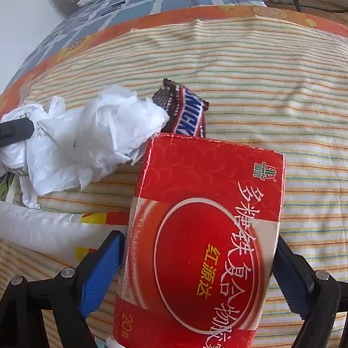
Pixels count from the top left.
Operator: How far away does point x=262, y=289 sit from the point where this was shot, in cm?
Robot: That's 7.9 cm.
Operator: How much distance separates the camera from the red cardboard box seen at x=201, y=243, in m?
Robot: That's 0.090 m.
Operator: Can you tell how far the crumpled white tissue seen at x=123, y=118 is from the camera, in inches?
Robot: Around 4.1 in.
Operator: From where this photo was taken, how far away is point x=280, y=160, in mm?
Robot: Looks like 91 mm.
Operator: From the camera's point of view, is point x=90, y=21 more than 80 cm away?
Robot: No.
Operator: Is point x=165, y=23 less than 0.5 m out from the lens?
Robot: Yes.
